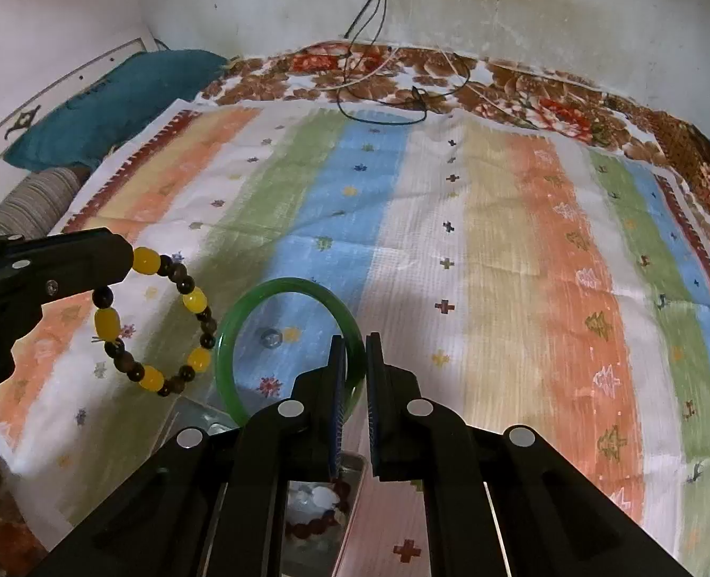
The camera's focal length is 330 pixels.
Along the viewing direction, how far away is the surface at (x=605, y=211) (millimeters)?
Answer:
Close to 411 millimeters.
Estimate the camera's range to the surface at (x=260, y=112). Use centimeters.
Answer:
Around 62.7 centimeters.
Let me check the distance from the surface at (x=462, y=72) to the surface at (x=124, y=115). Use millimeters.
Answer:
roughly 849 millimeters
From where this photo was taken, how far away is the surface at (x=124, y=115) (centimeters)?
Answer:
Its depth is about 56.0 centimeters.
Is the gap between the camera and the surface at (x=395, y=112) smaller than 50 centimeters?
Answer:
no
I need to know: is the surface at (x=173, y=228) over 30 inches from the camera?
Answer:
no
